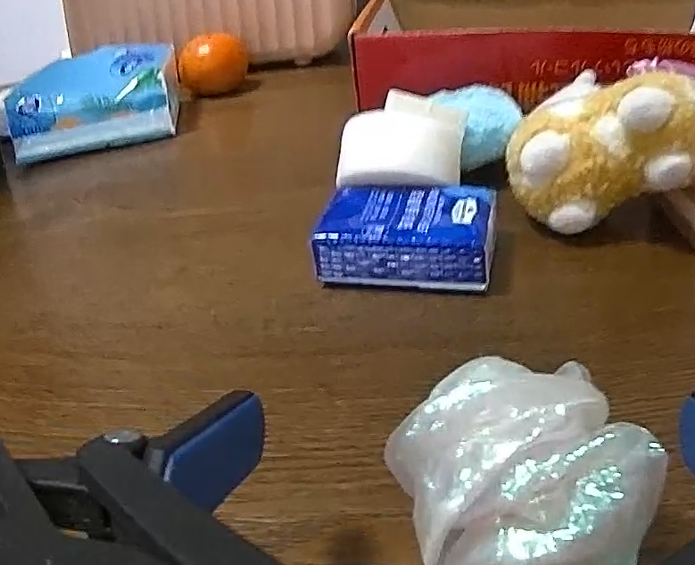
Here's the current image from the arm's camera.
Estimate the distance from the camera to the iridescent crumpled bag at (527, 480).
~13.5 centimetres
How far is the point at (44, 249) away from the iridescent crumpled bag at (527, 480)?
~31.8 centimetres
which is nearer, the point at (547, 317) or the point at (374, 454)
the point at (374, 454)
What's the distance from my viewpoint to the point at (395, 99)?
~33.3 centimetres
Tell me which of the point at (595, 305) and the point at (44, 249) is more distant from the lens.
the point at (44, 249)
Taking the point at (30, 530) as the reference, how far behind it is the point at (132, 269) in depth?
~26.0 centimetres
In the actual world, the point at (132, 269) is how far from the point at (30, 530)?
~27.2 centimetres
